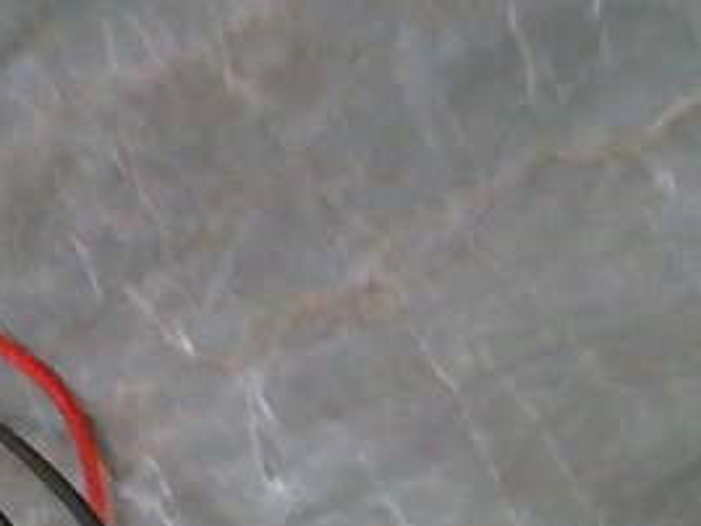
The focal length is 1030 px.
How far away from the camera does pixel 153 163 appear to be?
0.193m

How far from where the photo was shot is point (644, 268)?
16.2 centimetres

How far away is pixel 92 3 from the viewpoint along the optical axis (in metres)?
0.205

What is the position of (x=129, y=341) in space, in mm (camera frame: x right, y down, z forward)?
(-41, 15, 188)

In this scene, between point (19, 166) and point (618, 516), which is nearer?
point (618, 516)

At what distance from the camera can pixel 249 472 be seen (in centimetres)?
17.6

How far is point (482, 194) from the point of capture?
172mm

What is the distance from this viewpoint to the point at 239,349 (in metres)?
0.181

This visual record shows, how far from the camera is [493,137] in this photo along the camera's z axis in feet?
0.568

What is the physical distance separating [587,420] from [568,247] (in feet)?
0.087

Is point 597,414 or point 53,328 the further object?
point 53,328

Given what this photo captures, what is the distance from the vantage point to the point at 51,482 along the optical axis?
0.551 feet

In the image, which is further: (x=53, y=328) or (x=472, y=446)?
(x=53, y=328)

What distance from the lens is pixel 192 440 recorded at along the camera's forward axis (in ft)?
0.592

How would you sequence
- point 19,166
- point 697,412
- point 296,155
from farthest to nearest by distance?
point 19,166, point 296,155, point 697,412

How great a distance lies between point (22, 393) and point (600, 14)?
0.402 feet

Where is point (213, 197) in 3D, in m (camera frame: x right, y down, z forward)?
(-0.025, -0.012, 0.188)

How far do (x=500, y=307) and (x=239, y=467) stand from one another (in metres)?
0.052

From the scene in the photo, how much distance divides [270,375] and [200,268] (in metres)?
0.025

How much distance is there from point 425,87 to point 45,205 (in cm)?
7.7

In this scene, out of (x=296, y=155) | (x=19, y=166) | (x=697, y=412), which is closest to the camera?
(x=697, y=412)

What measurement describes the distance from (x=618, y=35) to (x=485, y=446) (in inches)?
2.61

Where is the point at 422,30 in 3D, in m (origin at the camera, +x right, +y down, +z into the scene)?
(0.011, -0.039, 0.181)
